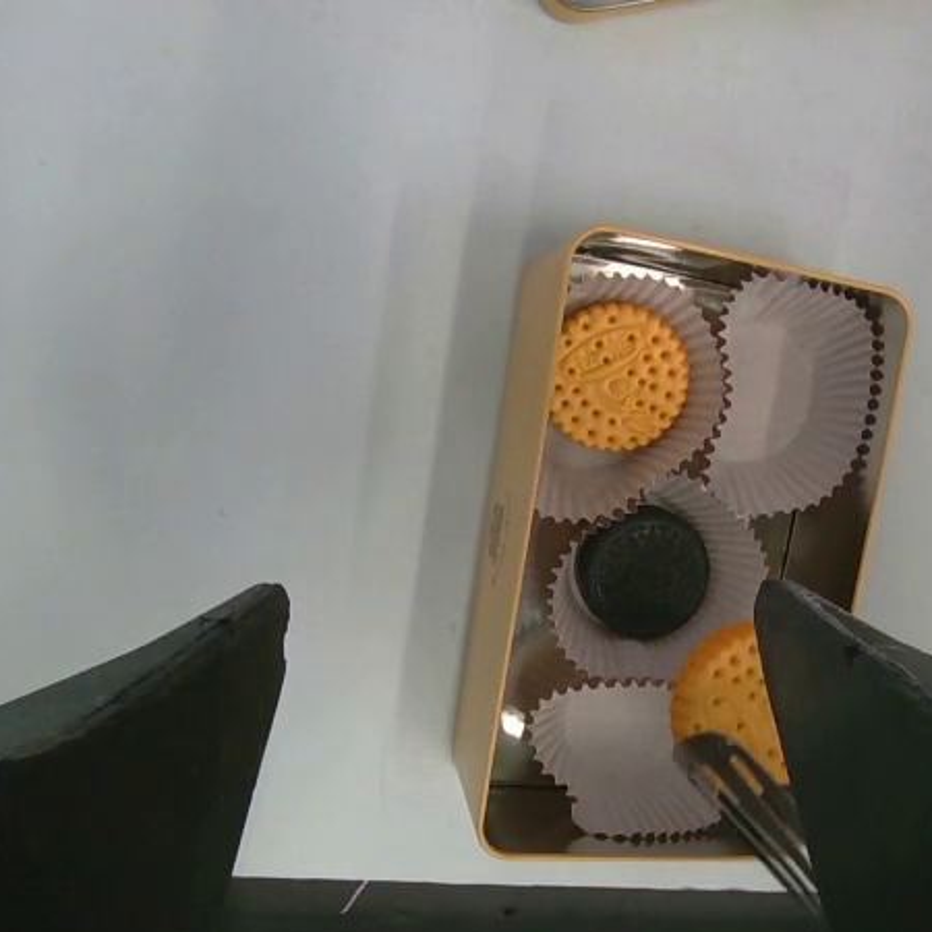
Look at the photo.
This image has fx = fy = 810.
On which side of the gripper's jaws does the black cookie at (643, 568) appear in the photo, left or right? right
Relative to the orange cookie at (620, 382), is the gripper on the right or the left in this photo? left
If the robot picked up the orange cookie at (620, 382), which way would it have to carry it in the image to reach the black cookie at (643, 568), down or up? down
